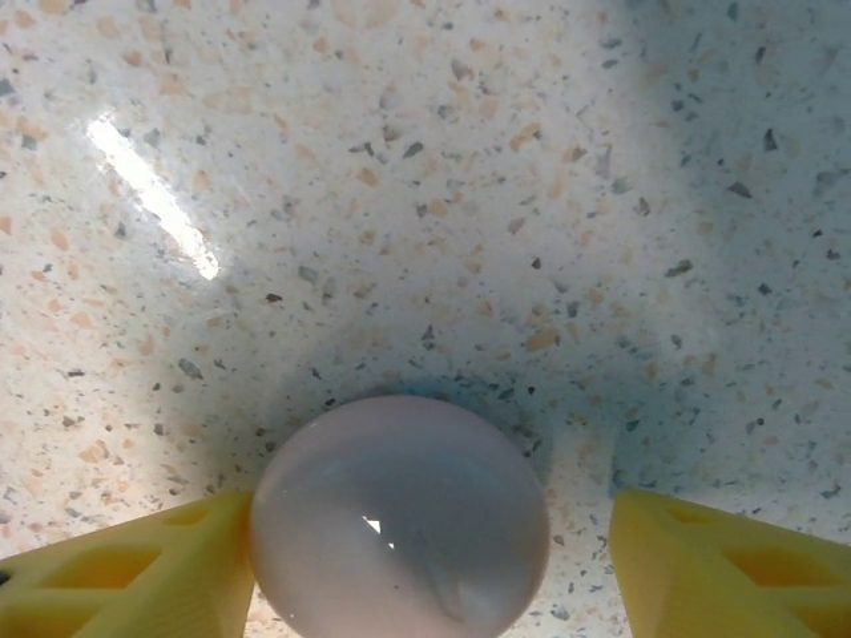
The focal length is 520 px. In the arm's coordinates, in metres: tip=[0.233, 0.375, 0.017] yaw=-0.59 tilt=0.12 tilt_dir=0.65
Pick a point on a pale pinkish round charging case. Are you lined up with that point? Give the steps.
Pale pinkish round charging case: at (400, 520)
Going straight down, the gripper lands at: (435, 517)
Gap right in the image ≈ -0.006 m
Gap up in the image ≈ 0.011 m
Image right, in the arm's axes = (cos(yaw), sin(yaw)) = (cos(-0.59), sin(-0.59)) = (0.831, -0.556)
Image up, in the arm's axes = (-sin(yaw), cos(yaw)) = (0.556, 0.831)
Move = gap right * image right + gap up * image up = -0.006 * (0.831, -0.556) + 0.011 * (0.556, 0.831) = (0.001, 0.012) m
Target = tip + move = (0.233, 0.375) + (0.001, 0.012) = (0.234, 0.387) m
Length of the move = sqrt(0.001^2 + 0.012^2) = 0.012 m
Lined up (within 0.02 m)? 0.012 < 0.02, so yes
